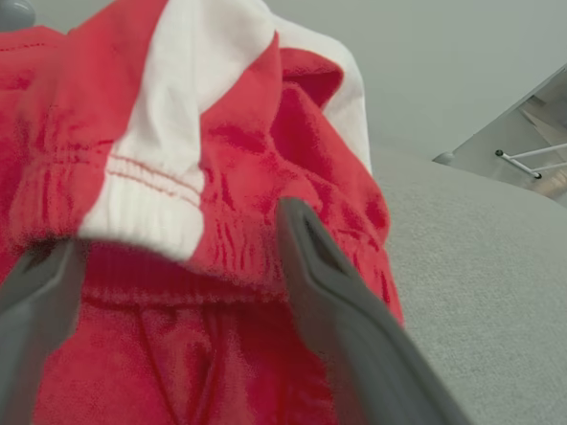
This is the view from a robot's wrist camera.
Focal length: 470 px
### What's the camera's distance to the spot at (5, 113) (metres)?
Around 0.110 metres

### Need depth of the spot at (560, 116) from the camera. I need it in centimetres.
Around 351.3 centimetres

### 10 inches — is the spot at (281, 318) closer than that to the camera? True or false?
True

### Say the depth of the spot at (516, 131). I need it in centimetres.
Around 273.7 centimetres

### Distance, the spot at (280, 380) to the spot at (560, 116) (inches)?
Around 153.0 inches

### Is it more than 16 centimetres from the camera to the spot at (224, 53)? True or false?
False

